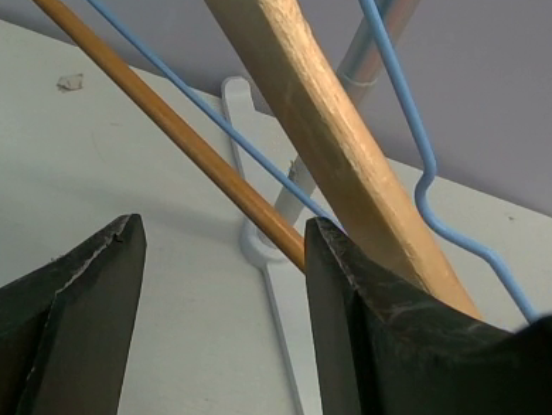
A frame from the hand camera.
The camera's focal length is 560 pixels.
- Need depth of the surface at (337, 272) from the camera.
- Approximately 104 mm.
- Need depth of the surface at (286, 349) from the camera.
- Approximately 484 mm.
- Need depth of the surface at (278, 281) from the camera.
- Approximately 507 mm.
